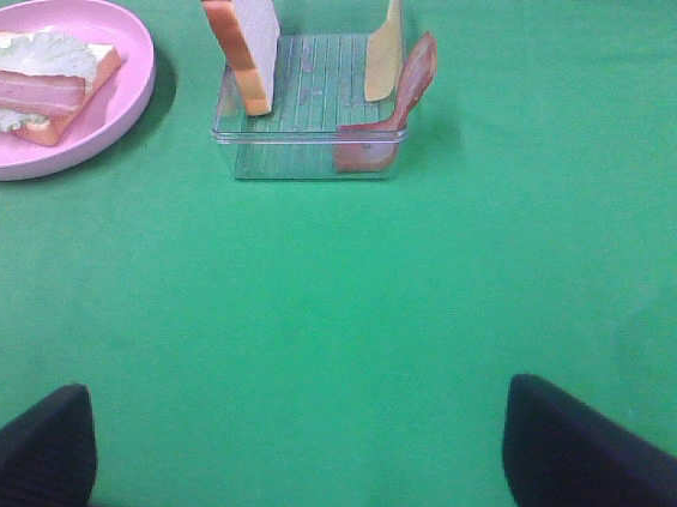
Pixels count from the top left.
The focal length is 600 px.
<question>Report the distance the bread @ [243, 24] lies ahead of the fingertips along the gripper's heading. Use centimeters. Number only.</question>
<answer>35.0</answer>
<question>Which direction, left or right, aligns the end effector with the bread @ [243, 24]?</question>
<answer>left</answer>
